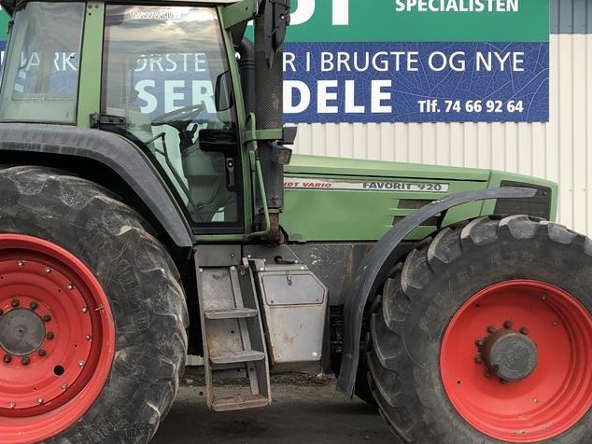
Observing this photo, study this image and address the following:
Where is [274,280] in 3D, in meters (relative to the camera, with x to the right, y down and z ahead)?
(-0.12, 0.32, 3.73)

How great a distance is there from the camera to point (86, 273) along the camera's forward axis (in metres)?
3.15

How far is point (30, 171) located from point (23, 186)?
0.37 ft

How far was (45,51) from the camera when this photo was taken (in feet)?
11.6

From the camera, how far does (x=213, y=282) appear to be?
3.68 metres

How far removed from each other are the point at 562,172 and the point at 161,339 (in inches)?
180

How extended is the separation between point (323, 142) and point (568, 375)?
3.15m

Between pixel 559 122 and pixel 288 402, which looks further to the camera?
pixel 559 122

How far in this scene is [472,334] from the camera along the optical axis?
371 centimetres

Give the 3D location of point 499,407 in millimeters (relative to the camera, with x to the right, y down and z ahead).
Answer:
(1059, 973, 3680)

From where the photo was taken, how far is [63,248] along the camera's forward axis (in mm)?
3149

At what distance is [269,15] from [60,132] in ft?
3.85

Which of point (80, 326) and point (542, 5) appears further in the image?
point (542, 5)

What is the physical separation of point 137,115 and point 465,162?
11.8 feet

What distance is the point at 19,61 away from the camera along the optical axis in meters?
3.57

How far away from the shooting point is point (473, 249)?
3.54 meters

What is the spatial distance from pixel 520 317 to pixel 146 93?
2.35m

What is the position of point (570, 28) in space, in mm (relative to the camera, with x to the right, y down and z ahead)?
(2458, -1748, 6418)

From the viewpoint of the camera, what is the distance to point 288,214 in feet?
13.3

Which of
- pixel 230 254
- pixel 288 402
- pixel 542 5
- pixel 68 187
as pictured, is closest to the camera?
pixel 68 187

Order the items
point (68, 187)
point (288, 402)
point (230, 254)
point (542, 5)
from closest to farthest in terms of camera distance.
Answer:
point (68, 187)
point (230, 254)
point (288, 402)
point (542, 5)

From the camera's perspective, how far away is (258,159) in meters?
3.67
